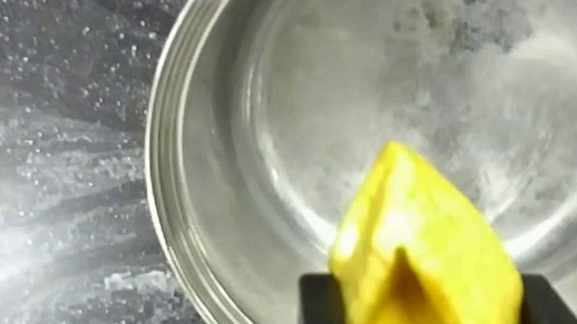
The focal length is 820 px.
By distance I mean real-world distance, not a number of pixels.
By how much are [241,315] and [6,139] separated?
159 millimetres

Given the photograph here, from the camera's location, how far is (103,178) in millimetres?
369

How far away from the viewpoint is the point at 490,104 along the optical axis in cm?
32.8

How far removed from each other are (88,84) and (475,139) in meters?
0.165

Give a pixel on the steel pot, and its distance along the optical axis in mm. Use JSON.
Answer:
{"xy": [443, 92], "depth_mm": 329}

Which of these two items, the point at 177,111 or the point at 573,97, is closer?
the point at 177,111

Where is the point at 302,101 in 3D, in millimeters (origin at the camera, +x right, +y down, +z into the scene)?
(6, -24, 337)

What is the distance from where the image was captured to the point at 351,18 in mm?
325

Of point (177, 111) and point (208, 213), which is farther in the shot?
point (208, 213)

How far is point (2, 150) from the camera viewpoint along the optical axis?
0.372 meters

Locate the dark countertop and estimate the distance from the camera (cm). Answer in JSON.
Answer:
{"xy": [54, 115], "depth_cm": 36.3}

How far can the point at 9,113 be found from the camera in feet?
1.200

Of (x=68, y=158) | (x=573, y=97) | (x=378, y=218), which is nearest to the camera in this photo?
(x=378, y=218)

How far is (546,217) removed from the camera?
335mm

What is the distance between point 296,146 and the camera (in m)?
0.343

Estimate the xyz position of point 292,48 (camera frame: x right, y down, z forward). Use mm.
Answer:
(1, -45, 331)

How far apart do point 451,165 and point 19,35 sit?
191 millimetres

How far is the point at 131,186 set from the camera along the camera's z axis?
14.48 inches

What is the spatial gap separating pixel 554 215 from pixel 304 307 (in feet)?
0.705
